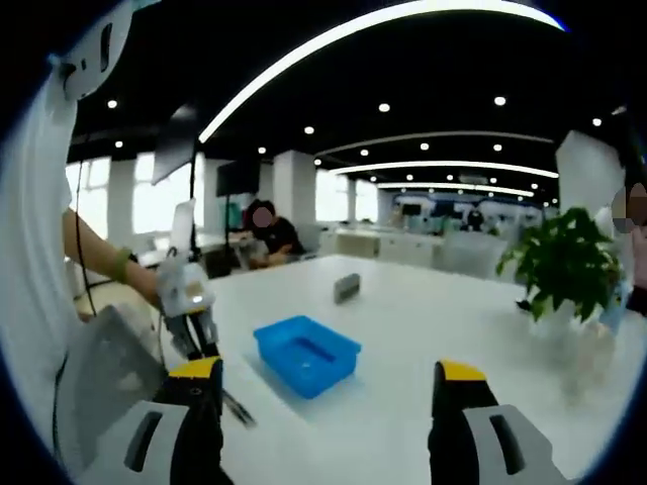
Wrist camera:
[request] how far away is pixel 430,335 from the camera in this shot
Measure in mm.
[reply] 442 millimetres
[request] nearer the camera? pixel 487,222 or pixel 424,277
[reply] pixel 424,277
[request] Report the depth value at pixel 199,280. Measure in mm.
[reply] 251 millimetres
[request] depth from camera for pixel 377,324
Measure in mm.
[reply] 514 millimetres
